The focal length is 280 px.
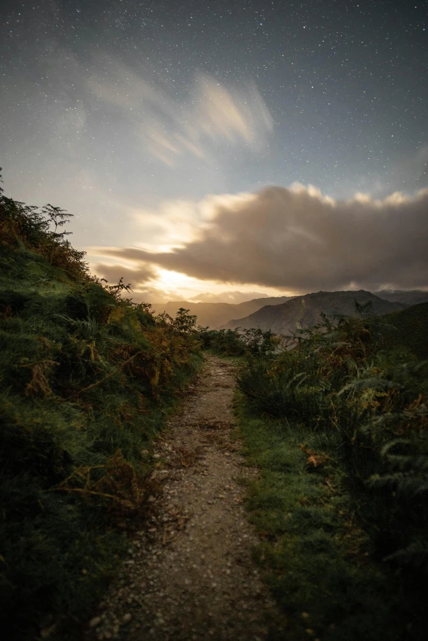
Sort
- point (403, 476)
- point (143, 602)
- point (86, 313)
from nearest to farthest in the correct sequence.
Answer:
point (143, 602), point (403, 476), point (86, 313)

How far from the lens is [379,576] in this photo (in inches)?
101

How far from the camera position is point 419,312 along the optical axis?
9.20 meters

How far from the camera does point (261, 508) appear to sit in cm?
357

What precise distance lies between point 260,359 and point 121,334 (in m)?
4.08

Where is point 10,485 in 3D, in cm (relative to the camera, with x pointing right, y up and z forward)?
(-208, -169, 287)

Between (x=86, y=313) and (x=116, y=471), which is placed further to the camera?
(x=86, y=313)

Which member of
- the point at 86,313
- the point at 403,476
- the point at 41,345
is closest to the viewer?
the point at 403,476

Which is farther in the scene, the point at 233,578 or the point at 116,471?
the point at 116,471

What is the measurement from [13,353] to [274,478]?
435 centimetres

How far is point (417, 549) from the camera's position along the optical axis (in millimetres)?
2363

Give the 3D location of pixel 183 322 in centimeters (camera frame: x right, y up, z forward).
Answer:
(-123, -6, 1134)

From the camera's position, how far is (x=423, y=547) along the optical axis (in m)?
2.39

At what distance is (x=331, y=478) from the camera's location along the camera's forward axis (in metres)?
3.94

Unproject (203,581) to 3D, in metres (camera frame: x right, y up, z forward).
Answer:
(-0.10, -2.55, 2.73)

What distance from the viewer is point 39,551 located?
2572 mm

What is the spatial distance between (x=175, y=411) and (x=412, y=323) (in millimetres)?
7453

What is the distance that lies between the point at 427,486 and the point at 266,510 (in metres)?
1.84

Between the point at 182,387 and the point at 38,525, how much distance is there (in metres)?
5.14

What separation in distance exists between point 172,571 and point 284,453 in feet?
7.79

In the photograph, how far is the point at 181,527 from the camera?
3.38 meters

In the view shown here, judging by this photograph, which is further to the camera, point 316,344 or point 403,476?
point 316,344

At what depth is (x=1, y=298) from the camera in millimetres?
5328
